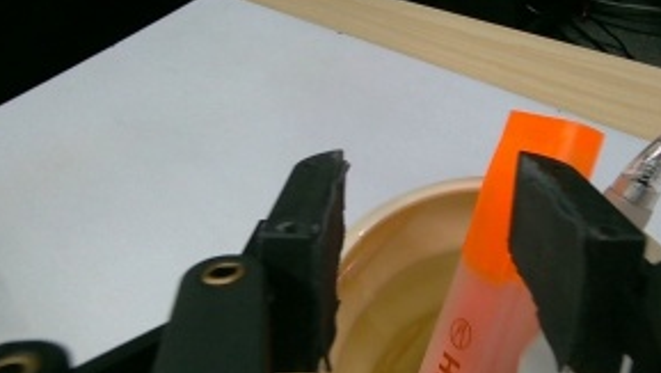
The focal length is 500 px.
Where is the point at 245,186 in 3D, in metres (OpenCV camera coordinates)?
(-0.050, -0.001, 0.309)

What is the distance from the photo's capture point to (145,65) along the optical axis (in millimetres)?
451

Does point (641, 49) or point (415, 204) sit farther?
point (641, 49)

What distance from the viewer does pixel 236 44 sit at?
438 mm

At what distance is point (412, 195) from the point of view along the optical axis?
0.141 meters

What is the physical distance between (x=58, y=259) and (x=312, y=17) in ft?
1.000

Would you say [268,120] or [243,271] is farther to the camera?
[268,120]

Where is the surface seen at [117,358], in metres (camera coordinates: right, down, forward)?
(-0.028, 0.022, 0.069)

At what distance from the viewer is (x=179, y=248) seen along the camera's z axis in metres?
0.289

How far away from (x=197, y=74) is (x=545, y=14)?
1204 mm

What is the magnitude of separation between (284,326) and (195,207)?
0.244 metres

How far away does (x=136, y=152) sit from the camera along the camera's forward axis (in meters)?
0.363

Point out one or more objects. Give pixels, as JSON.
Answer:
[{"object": "highlighter", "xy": [495, 216]}, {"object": "clear-tipped pen", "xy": [643, 172]}]

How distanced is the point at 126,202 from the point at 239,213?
0.082 m

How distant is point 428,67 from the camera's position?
34.6cm

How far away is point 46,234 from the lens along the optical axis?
0.326 meters

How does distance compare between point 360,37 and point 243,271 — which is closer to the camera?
point 243,271

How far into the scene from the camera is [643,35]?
4.335ft
